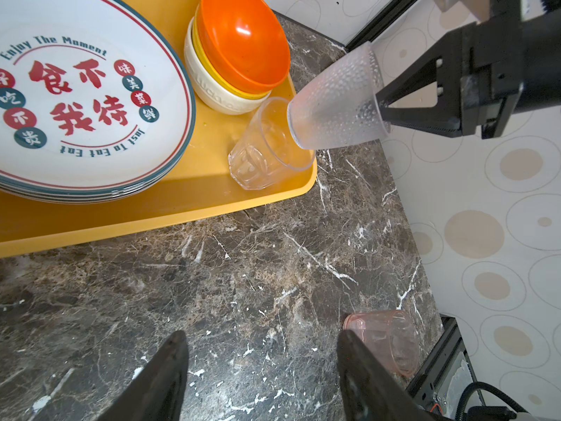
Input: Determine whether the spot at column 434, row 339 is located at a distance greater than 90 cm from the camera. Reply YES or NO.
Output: NO
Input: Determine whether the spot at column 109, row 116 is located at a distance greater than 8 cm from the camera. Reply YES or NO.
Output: YES
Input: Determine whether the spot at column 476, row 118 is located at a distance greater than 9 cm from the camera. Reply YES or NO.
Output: YES
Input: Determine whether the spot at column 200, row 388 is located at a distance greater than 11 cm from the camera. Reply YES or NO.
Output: YES
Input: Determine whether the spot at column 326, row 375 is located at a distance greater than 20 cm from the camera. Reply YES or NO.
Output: YES
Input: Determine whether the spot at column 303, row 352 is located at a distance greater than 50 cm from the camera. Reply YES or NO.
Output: NO
